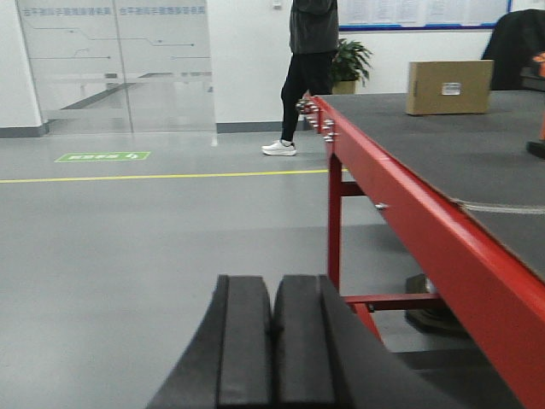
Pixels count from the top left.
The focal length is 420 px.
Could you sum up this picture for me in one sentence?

A gripper points across a grey-floored room toward a red-framed table with a dark top and a cardboard box on it, while a person in dark clothes stands behind and a plant sits near the wall.

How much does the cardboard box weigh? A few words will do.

Can't tell from the photo

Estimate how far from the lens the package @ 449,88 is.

1.065 m

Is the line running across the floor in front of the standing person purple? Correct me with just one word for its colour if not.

Yellow

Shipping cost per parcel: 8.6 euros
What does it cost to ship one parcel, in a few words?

8.6 euros

